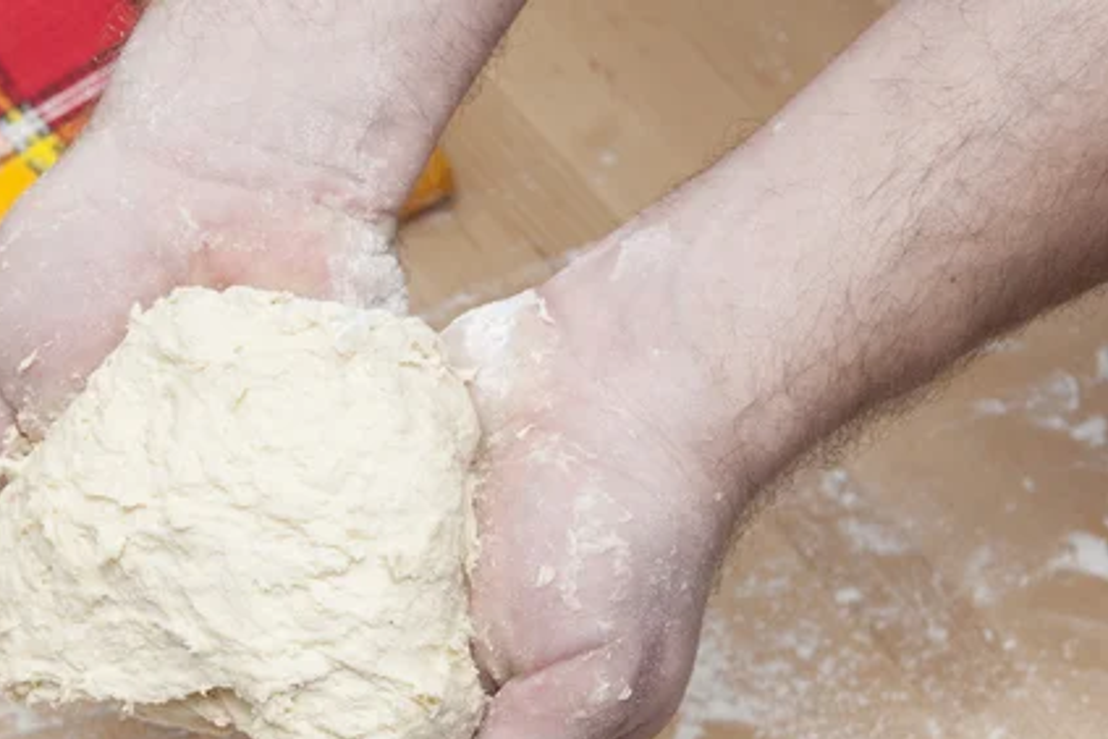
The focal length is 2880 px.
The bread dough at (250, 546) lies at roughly 68.5 centimetres from the camera.
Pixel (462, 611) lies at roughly 70.5 centimetres from the camera.
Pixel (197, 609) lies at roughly 68.9 centimetres from the camera.
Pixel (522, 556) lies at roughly 69.8 centimetres from the camera.
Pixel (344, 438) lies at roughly 68.7 centimetres from the camera.
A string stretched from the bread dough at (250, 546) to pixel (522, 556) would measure 6.7 centimetres.
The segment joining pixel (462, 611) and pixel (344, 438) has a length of 5.4 centimetres.
